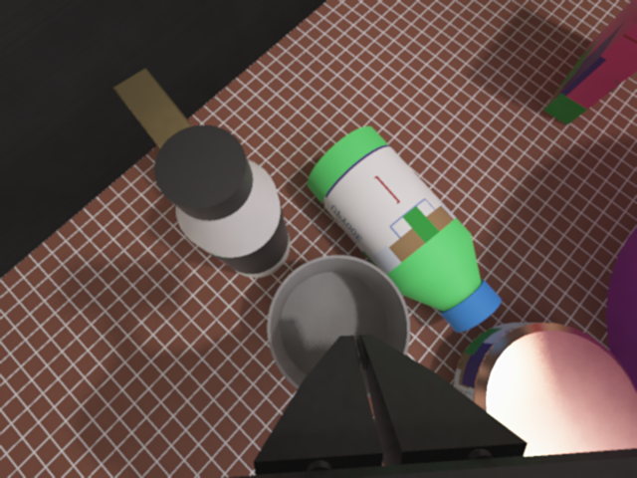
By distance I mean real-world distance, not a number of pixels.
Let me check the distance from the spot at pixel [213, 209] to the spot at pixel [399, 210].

About 98 millimeters.

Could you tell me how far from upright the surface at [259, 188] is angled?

About 21°.

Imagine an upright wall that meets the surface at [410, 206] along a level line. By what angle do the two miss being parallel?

About 87°.

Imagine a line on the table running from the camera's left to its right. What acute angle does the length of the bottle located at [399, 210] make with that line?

About 52°.

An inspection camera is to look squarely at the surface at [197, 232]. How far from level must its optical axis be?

About 21°.

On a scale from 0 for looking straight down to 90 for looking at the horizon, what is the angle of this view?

About 14°.

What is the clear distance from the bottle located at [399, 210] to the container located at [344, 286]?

About 4 millimeters.

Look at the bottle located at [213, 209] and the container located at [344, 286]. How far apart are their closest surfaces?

About 15 millimeters.

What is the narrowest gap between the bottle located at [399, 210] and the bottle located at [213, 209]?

About 24 millimeters.

